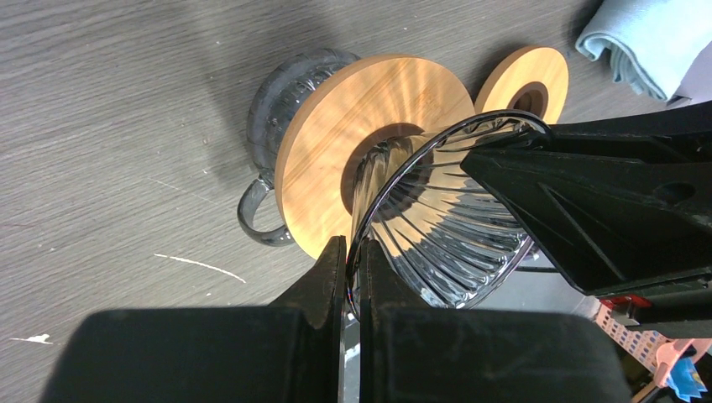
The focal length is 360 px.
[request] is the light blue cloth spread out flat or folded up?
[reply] The cloth is folded up.
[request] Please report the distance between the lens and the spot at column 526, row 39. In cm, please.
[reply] 33.7 cm
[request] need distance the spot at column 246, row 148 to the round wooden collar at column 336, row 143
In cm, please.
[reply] 11.7 cm
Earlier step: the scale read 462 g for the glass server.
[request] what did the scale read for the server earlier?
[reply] It read 462 g.
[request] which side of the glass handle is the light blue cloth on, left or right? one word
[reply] Right
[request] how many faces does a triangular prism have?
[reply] Five faces
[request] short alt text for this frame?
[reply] Black gripper holding a ribbed glass cone
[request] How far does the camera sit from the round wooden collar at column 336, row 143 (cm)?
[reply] 16.5 cm
